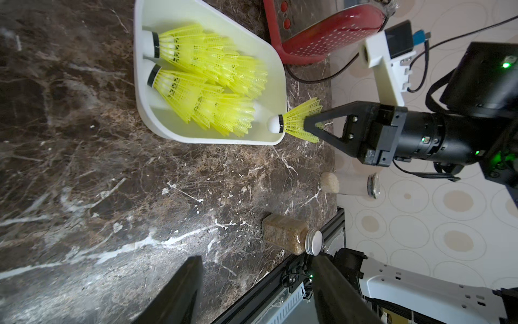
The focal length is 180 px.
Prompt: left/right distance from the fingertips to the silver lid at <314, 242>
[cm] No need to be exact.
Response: Right: 10 centimeters.

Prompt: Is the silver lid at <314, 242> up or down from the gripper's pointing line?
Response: Down.

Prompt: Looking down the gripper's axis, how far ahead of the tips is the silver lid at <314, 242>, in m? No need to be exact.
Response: 0.16 meters.

